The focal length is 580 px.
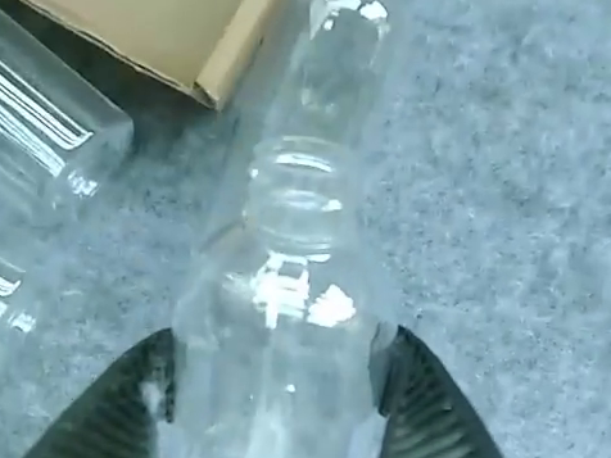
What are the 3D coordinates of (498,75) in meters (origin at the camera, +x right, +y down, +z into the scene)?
(0.064, -0.051, 0.195)

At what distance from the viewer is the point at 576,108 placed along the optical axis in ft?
0.647

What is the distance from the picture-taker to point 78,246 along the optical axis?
19.2 centimetres

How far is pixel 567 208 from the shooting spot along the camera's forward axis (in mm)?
200

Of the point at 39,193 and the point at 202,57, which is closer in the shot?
the point at 39,193

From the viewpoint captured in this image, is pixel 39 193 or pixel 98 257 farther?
pixel 98 257

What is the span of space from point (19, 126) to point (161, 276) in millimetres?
65

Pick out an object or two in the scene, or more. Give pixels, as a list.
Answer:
- clear open-necked bottle (285, 236)

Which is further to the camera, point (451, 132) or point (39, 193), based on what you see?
point (451, 132)

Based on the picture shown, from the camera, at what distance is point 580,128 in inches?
7.78

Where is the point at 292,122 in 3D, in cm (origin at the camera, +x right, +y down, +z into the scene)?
(-0.4, -3.5, 18.8)

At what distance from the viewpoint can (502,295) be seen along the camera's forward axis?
7.90 inches

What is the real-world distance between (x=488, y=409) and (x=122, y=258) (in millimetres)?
137

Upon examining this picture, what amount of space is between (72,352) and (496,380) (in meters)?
0.146

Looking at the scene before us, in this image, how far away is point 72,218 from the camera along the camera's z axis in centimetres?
19.1

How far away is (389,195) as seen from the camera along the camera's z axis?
19.6 centimetres

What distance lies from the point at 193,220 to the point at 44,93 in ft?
0.196

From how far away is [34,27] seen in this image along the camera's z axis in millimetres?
187
